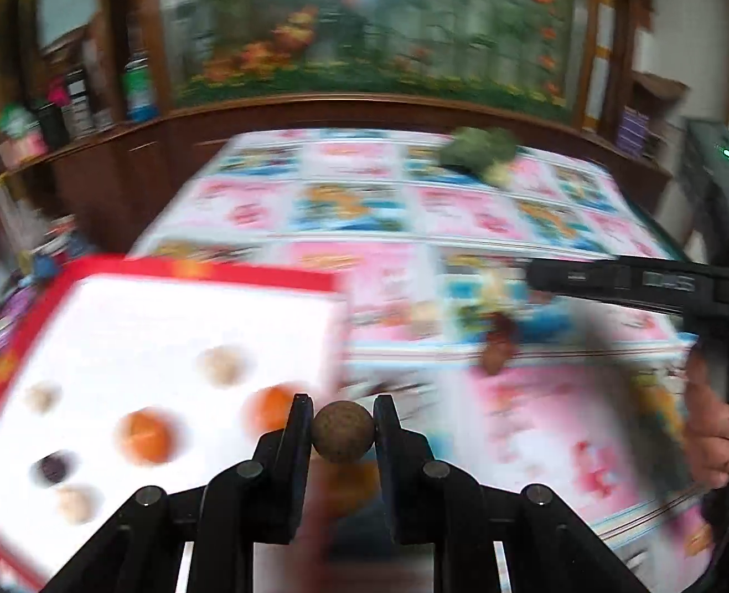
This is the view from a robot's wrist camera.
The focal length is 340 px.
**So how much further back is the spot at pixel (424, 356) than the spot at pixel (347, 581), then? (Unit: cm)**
by 11 cm

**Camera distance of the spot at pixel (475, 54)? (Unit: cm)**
Its depth is about 110 cm.

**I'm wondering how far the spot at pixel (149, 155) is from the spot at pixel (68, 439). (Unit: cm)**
That's roughly 140 cm.

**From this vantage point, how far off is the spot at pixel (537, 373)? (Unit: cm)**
Somewhere near 23 cm.

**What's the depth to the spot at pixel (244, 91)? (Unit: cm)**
112 cm from the camera.

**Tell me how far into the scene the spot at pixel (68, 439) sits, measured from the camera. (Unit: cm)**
Estimated at 15 cm.

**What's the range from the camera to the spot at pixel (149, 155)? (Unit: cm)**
Depth: 114 cm.

